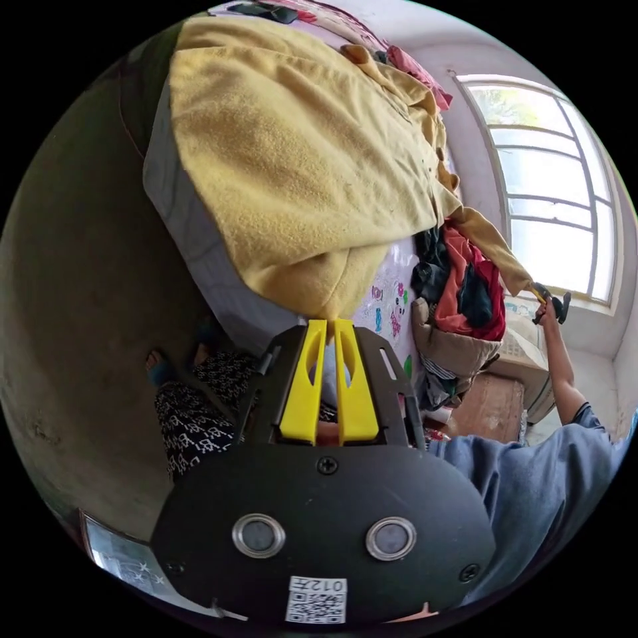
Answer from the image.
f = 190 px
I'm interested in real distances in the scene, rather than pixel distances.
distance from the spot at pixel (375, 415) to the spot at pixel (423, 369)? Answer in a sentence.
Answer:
That's roughly 71.0 cm.
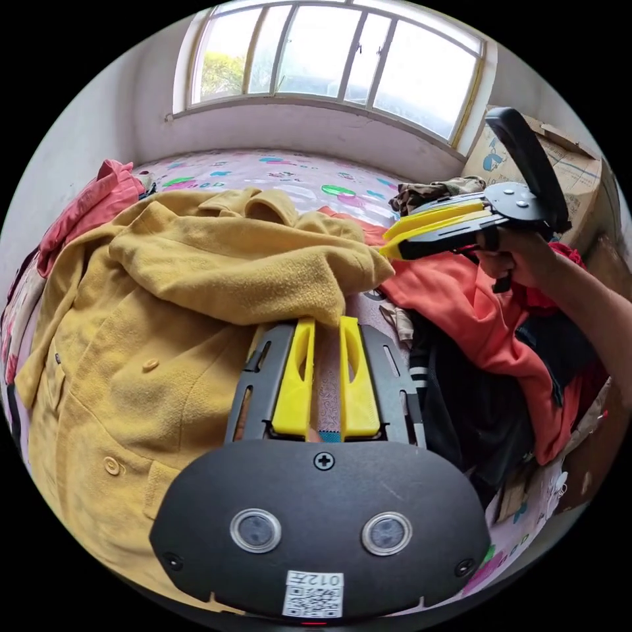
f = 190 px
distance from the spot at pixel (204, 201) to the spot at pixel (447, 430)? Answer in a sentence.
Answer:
That's roughly 52.9 cm.
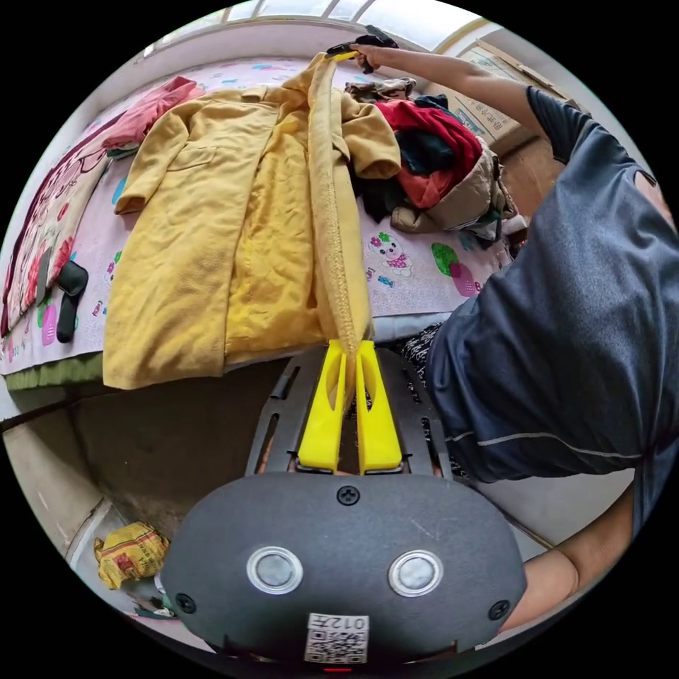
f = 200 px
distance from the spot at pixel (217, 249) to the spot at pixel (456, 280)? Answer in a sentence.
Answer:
That's roughly 66.2 cm.
